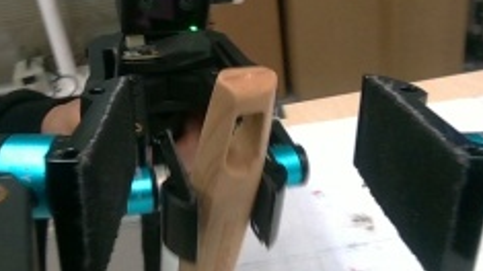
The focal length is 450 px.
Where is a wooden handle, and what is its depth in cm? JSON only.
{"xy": [220, 138], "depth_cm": 12.0}
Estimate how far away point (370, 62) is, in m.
1.84
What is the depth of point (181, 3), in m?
0.22
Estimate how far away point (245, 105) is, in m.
0.12
